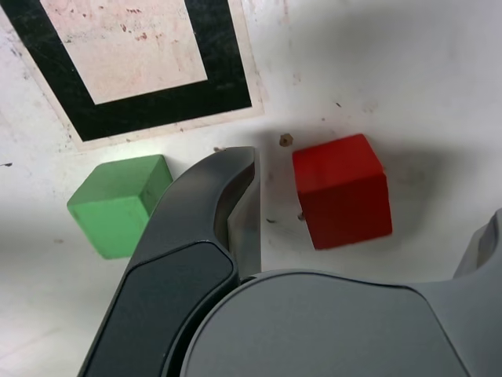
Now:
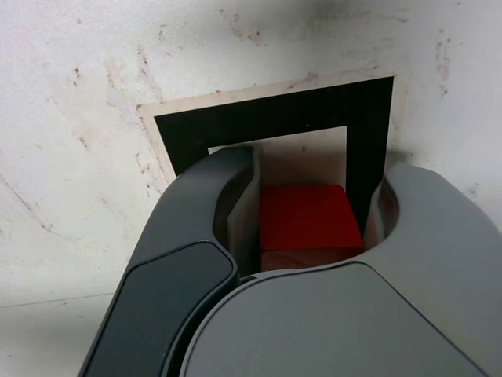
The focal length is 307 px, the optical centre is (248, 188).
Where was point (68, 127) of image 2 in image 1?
out of view
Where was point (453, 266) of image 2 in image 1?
out of view
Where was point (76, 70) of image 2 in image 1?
out of view
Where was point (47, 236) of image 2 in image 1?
out of view
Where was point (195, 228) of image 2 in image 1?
on the gripper
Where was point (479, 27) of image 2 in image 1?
out of view
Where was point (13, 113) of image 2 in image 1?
out of view
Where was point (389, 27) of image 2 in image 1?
out of view
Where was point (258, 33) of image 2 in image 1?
out of view
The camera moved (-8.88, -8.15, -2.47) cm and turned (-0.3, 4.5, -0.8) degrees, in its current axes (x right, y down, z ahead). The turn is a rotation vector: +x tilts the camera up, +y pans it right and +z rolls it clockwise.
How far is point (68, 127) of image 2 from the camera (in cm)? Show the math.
Same point in image 1: out of view, so can't triangulate
Estimated depth ≈ 12.2 cm
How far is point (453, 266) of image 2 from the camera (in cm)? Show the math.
Same point in image 1: out of view, so can't triangulate
Estimated depth ≈ 6.2 cm
